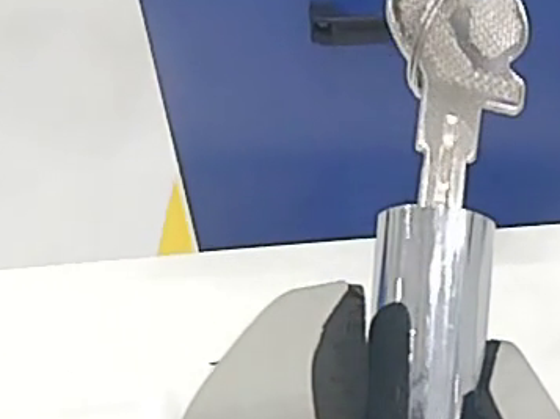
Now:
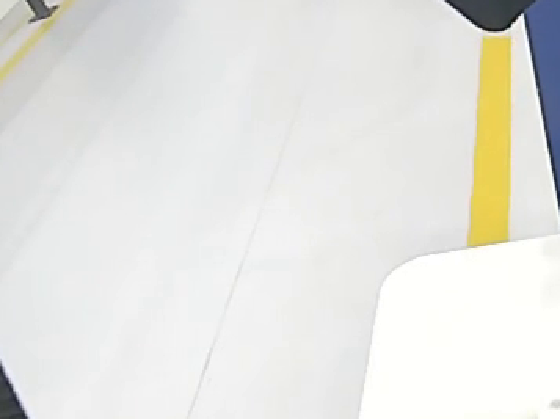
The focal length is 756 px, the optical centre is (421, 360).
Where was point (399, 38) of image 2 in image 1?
[100, 84]
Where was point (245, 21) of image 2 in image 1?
out of view
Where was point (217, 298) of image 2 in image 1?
out of view
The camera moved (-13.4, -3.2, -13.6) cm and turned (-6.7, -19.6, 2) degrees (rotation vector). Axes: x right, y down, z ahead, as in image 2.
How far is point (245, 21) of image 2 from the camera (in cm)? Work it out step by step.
In image 1: out of view, so can't triangulate
Depth by eye ≈ 315.8 cm
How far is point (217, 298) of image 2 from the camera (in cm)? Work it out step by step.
In image 1: out of view, so can't triangulate
Depth by eye ≈ 191.3 cm
